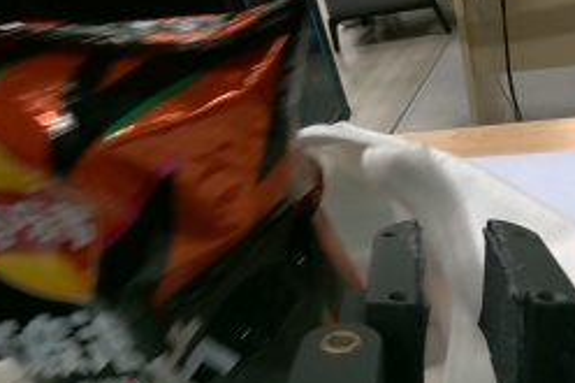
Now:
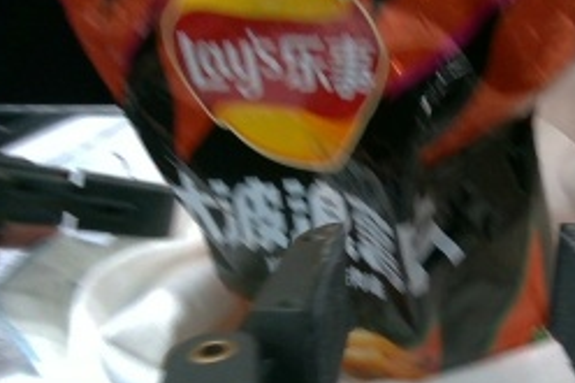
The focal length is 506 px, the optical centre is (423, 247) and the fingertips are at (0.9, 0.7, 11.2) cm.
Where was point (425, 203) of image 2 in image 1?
[189, 326]
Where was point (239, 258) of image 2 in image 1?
out of view
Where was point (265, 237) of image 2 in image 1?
[62, 366]
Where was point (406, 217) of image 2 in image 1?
[163, 350]
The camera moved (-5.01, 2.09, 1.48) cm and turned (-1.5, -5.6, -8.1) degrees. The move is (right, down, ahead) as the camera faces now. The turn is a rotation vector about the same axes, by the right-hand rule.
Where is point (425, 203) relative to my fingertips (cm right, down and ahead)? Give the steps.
Match in image 1: (189, 326)
Lens distortion: small
Without the rotation = (189, 326) rotated by (1.5, 5.6, 8.1) degrees = (240, 281)
Parallax in x = 240 - 425 = -185 px
Pixels from centre = 240 - 423 = -183 px
Depth = (focal length * move right - pixels from centre * move ahead) / parallax = (506 * (-5.01) - (-183) * 1.48) / (-185) = (-2535.06 - (-270.84)) / (-185) = -2264.22 / (-185) = 12.2 cm
Right of the camera = (x - centre x) * depth / focal length = (425 - 423) * 12.2 / 506 = 0.0 cm
Down from the camera = (y - centre y) * depth / focal length = (203 - 247) * 12.2 / 506 = -1.1 cm
From the fingertips = (right, down, depth) - fingertips = (0.0, -1.1, 12.2) - (0.9, 0.7, 11.2) = (-0.9, -1.8, 1.0) cm
Between the fingers? no
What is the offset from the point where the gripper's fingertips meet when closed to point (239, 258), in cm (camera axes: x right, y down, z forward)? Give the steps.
Match in image 1: out of view, so can't triangulate
Estimated depth: about 16.1 cm
Right of the camera = (x - centre x) * depth / focal length = (239 - 423) * 16.1 / 506 = -5.9 cm
Down from the camera = (y - centre y) * depth / focal length = (258 - 247) * 16.1 / 506 = 0.4 cm
From the fingertips = (right, down, depth) - fingertips = (-5.9, 0.4, 16.1) - (0.9, 0.7, 11.2) = (-6.8, -0.3, 4.9) cm
Between the fingers? no
